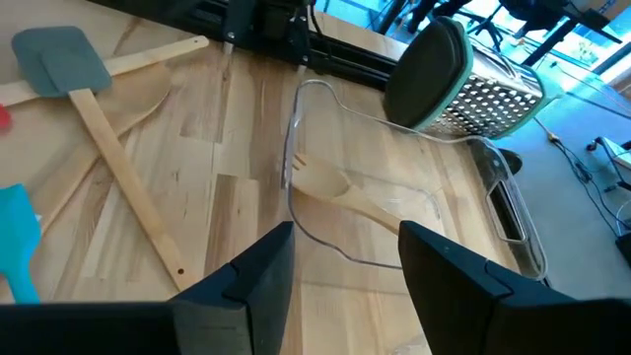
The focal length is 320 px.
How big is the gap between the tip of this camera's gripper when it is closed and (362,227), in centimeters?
26.2

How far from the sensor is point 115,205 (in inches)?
10.74

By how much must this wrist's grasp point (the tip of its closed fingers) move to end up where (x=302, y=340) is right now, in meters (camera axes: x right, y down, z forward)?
(-0.027, 0.123, 0.165)

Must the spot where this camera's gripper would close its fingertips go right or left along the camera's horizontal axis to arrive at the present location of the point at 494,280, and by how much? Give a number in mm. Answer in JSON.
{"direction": "right", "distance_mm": 25}

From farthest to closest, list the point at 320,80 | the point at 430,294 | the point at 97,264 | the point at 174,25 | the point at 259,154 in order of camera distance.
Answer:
the point at 320,80 > the point at 174,25 > the point at 259,154 > the point at 97,264 > the point at 430,294

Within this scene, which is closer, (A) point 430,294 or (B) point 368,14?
(A) point 430,294

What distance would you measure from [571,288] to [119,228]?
234.3cm

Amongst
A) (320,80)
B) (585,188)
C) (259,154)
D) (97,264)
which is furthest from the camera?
(585,188)

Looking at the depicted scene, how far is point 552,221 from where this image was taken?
2.13 metres

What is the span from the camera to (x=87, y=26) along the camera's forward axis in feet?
1.20

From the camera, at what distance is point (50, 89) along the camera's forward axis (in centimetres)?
28.6

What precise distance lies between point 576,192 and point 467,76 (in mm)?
2782

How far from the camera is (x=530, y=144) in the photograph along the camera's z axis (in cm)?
261.6

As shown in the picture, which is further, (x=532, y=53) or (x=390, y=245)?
(x=532, y=53)

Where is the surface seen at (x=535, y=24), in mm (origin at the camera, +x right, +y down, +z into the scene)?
(1655, -1181, 2430)

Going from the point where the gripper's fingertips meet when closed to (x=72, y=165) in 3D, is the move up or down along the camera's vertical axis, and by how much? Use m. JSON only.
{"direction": "up", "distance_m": 0.029}

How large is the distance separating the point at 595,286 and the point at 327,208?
237.4 centimetres

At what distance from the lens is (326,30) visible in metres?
0.57

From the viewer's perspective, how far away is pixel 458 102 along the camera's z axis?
0.43m

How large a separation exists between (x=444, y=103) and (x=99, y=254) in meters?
0.40

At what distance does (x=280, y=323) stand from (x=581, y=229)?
282.9 cm

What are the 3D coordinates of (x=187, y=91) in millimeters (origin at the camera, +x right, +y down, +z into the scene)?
(-157, -101, 373)

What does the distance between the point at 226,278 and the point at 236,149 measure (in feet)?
1.00

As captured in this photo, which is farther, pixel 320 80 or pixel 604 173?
pixel 604 173

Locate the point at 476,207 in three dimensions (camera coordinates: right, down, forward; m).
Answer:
(0.230, 0.045, 0.469)

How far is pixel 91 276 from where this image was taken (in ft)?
0.78

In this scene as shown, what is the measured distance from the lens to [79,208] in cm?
26.1
